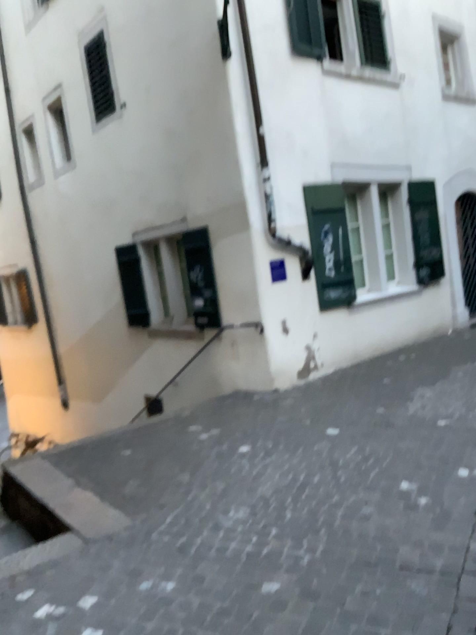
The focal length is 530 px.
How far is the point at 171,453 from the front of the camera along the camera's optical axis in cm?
488

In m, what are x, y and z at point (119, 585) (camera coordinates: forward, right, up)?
(2.78, -0.61, -1.43)

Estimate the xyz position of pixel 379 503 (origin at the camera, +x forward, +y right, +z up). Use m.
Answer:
(3.42, 0.91, -1.23)

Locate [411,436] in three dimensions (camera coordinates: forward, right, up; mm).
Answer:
(4574, 1494, -1077)

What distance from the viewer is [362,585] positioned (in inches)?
100

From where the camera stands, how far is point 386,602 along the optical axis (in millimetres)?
2398

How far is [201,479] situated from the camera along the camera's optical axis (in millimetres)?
4172

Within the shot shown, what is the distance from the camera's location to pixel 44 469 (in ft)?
16.3

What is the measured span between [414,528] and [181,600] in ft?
4.54

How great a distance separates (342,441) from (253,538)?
1.72m

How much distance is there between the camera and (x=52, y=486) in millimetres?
4488

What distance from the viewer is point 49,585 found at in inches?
113

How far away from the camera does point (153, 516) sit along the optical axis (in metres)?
3.63

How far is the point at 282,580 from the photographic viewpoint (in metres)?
2.65
